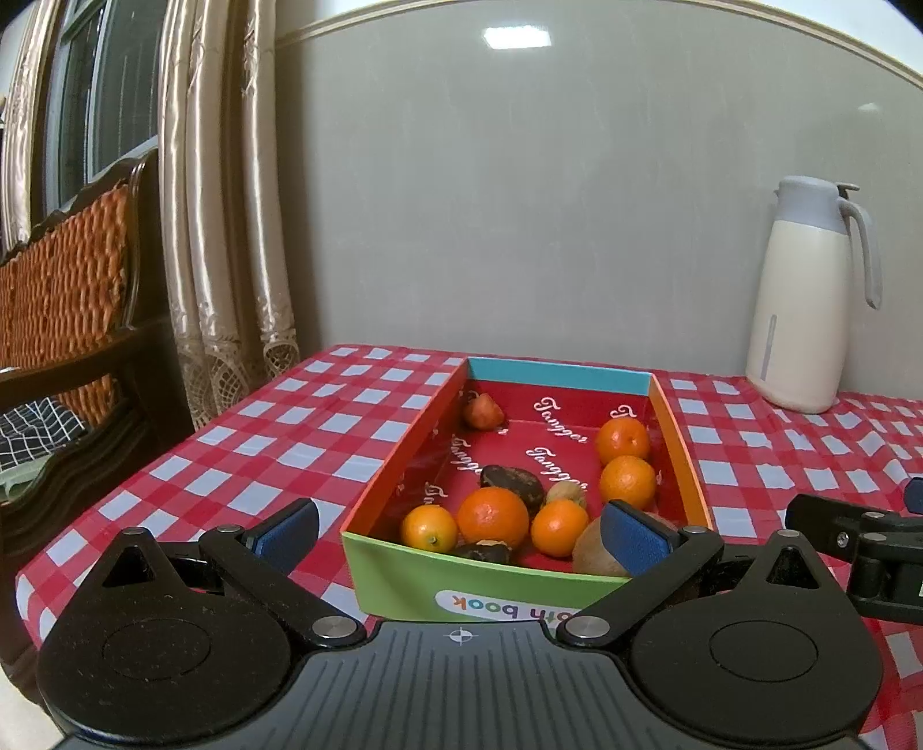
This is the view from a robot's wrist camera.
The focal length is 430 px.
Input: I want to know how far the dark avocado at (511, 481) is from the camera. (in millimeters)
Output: around 258 millimeters
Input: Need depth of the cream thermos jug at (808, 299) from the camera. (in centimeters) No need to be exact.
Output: around 34 centimeters
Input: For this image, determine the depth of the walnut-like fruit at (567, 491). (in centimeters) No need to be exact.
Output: around 25 centimeters
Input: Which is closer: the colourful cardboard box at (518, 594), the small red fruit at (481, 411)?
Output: the colourful cardboard box
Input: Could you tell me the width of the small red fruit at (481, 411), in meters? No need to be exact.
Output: around 0.03 meters
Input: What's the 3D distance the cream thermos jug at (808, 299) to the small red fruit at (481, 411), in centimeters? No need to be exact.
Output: around 37 centimeters
